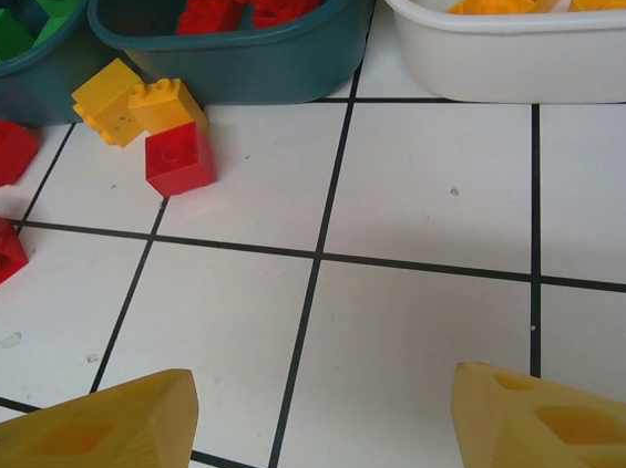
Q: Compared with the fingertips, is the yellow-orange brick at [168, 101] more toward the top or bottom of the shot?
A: Top.
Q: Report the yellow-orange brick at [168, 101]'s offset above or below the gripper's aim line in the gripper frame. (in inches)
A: 1 in up.
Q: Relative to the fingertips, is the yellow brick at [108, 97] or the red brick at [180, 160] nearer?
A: The red brick.
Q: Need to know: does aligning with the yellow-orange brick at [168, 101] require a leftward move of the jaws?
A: Yes.
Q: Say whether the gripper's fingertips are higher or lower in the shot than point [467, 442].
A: Higher.
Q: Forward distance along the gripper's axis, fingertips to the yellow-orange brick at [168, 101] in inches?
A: About 7 in.
